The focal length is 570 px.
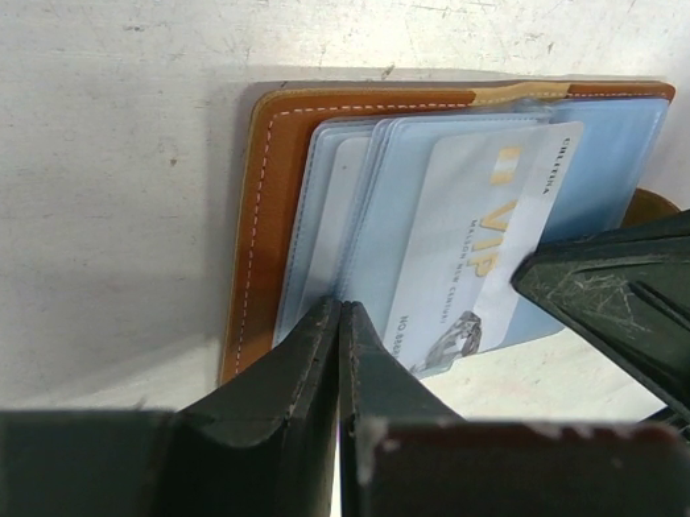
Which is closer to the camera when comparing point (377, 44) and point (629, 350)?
point (377, 44)

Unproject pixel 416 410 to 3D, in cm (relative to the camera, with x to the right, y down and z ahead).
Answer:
(1.0, 2.1, 7.8)

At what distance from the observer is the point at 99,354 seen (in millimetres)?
131

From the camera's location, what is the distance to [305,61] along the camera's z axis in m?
0.118

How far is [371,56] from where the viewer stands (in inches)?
4.96

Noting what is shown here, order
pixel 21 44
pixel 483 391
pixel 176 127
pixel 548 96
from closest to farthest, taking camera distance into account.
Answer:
pixel 21 44 → pixel 176 127 → pixel 548 96 → pixel 483 391

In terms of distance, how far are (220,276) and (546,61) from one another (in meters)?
0.106

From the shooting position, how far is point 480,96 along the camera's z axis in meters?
0.144

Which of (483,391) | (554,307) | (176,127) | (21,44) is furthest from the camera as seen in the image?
(483,391)

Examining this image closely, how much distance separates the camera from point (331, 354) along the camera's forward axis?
0.348 feet

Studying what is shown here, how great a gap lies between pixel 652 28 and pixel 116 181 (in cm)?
16.5

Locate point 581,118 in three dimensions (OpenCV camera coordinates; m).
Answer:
(0.069, -0.041, 0.163)

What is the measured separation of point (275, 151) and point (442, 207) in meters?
0.050

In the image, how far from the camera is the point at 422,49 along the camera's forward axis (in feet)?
0.434

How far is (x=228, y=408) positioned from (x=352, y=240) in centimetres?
6.8

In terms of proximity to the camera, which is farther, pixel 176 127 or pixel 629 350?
pixel 629 350

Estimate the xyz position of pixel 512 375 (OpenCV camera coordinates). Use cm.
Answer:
(7.7, 5.3, 26.0)

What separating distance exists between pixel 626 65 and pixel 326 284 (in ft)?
0.395

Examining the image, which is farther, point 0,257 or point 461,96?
point 461,96

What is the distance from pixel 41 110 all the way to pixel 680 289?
0.178 metres

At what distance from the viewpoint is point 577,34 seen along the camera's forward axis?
0.158 metres

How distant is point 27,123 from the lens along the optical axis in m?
0.097

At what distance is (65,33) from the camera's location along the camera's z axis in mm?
93
